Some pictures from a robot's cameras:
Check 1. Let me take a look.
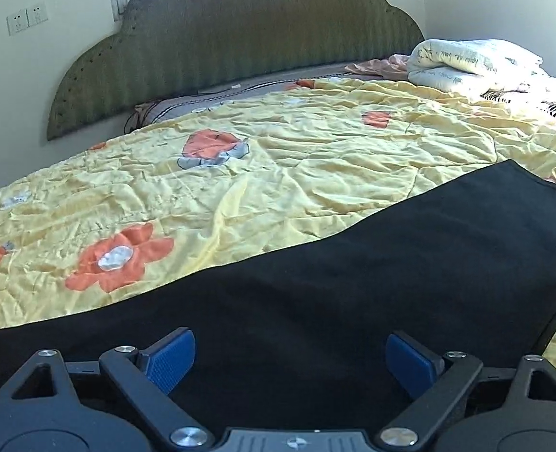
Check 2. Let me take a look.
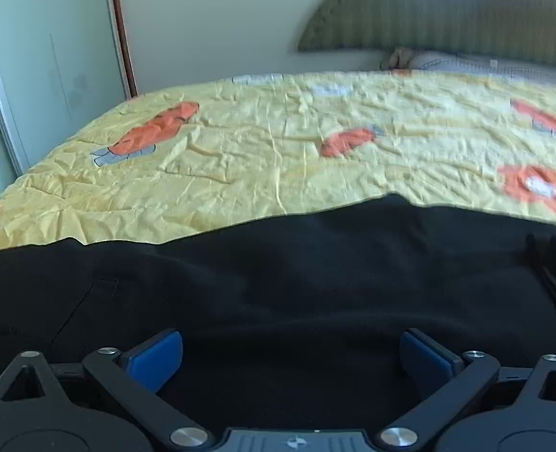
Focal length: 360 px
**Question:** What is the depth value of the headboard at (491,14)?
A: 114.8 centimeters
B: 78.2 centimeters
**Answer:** A

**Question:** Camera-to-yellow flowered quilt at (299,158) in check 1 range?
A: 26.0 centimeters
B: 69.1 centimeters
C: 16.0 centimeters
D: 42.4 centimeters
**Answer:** D

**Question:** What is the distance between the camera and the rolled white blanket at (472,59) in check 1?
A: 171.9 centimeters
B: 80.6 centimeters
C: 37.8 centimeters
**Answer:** B

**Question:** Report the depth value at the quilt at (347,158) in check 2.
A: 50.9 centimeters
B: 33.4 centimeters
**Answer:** B

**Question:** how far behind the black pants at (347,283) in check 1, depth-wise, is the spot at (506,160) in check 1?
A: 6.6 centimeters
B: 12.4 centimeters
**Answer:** B

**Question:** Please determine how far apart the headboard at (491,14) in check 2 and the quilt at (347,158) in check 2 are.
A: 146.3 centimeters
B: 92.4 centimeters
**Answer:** A

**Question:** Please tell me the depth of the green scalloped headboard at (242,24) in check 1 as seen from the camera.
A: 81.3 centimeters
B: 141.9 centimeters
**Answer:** B

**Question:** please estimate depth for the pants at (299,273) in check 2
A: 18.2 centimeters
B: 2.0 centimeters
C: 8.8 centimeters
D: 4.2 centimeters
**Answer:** A

